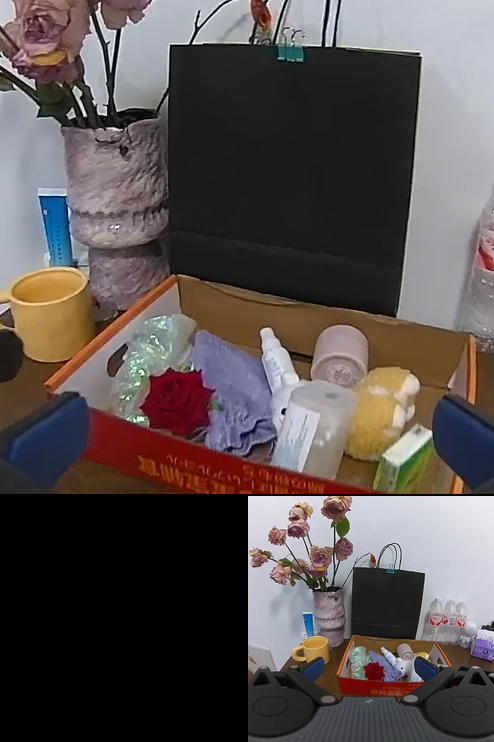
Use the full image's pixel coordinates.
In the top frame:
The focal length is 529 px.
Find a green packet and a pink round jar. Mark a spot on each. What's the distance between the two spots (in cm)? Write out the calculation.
Green packet: at (403, 459), depth ≈ 34.9 cm
Pink round jar: at (340, 354), depth ≈ 49.8 cm
Difference in the image plane ≈ 6.1 cm
Depth difference = 49.8 − 34.9 = 14.9 cm
Distance = √(difference in the image plane² + depth difference²) = √(6.1² + 14.9²) = 16.1 cm
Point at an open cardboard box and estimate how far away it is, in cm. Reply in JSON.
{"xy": [191, 463], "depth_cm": 37.2}
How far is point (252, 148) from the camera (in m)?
0.516
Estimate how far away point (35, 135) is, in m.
0.745
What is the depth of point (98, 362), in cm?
47.6
